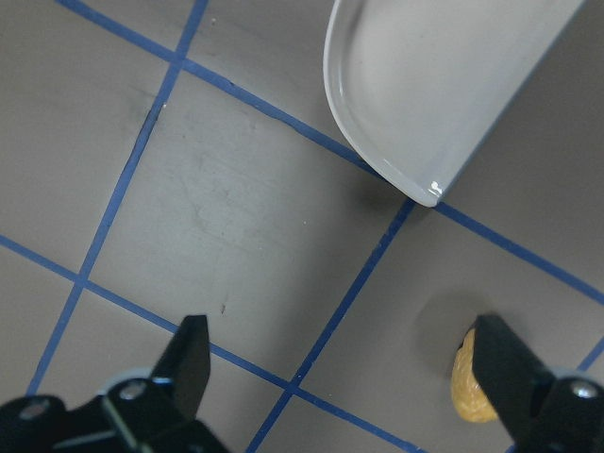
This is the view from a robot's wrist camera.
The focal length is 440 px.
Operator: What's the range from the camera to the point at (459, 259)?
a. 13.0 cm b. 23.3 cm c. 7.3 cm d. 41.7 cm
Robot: d
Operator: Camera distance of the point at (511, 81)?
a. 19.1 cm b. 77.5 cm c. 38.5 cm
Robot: c
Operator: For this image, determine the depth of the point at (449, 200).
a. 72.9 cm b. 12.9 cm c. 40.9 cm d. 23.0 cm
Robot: c
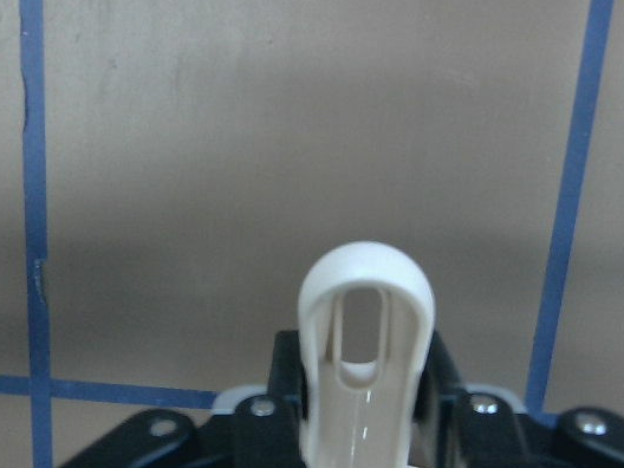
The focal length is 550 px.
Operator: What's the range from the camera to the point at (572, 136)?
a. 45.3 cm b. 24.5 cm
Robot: b
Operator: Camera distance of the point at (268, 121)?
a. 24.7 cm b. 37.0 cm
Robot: a
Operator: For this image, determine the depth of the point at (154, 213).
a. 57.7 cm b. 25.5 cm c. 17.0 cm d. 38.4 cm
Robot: b
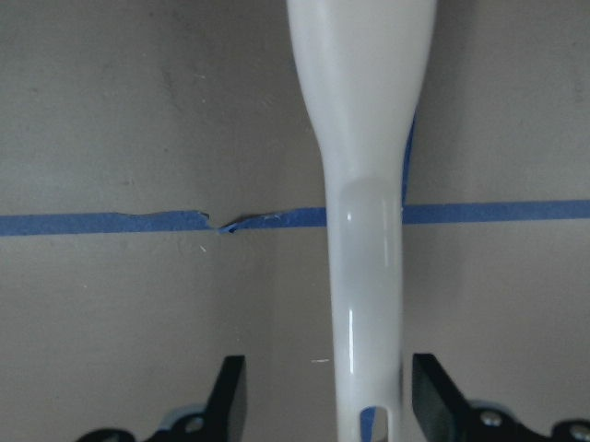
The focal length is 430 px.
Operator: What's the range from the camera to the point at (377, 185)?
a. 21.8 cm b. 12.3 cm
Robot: b
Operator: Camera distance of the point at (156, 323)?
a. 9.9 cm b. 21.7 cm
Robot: b
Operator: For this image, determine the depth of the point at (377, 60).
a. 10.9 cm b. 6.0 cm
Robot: a
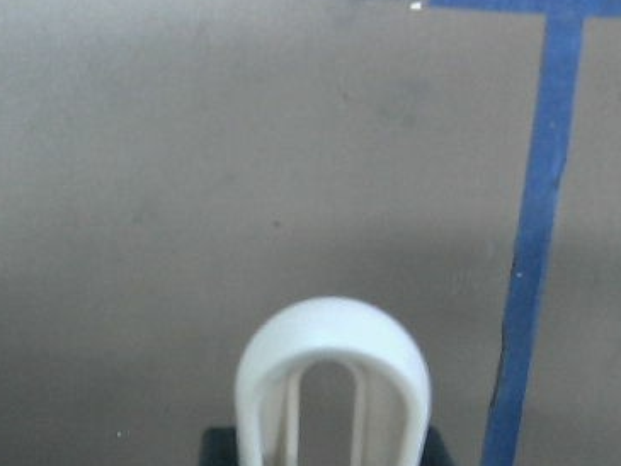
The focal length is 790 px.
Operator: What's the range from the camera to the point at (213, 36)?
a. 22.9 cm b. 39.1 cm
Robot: a
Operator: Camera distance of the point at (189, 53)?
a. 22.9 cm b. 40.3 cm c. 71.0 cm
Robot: a
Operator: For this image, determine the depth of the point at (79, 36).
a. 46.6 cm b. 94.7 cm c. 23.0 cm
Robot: c
